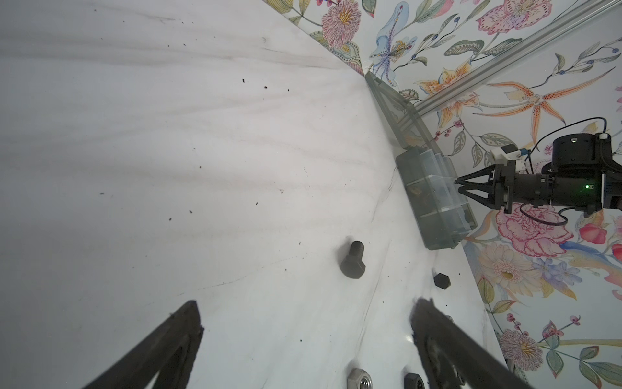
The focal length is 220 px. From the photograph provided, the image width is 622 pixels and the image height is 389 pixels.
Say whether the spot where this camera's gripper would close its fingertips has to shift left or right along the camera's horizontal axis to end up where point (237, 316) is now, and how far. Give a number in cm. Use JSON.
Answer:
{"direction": "left", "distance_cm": 5.0}

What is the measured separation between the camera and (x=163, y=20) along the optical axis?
0.195 m

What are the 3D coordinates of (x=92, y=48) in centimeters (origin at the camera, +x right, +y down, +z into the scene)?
(-14.9, -9.0, 14.9)

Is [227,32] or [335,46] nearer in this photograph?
[227,32]

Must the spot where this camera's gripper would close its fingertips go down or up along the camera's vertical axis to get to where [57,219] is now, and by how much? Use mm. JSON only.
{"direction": "up", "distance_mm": 36}

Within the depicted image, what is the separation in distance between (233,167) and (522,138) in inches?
30.68

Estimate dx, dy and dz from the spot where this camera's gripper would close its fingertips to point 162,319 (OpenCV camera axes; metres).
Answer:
(-0.085, 0.021, 0.035)

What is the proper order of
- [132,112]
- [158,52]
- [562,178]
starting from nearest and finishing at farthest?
[132,112]
[158,52]
[562,178]

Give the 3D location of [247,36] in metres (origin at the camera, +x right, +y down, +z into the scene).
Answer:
(-0.076, -0.176, 0.270)

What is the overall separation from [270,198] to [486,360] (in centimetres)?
17.7

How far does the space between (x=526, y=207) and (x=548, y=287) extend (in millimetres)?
191

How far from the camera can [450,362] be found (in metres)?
0.072

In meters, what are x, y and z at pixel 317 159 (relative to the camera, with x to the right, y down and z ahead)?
(0.011, -0.037, 0.284)

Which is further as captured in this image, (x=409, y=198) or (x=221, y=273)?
(x=409, y=198)

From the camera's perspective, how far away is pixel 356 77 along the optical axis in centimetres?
47.5

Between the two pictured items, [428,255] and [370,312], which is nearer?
[370,312]

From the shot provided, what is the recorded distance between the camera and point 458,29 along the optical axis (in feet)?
1.721

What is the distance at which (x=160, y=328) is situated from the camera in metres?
0.076

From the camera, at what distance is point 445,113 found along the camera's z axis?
2.404ft

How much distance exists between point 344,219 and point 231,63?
0.699 feet

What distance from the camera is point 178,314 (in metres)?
0.083

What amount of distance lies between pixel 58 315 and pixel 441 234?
0.489 meters

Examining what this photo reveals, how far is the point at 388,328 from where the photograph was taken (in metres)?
0.270

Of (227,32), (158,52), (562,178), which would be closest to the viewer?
(158,52)

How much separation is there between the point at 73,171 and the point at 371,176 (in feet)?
1.135

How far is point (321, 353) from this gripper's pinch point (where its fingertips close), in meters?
0.131

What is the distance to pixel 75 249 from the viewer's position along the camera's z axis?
0.114 m
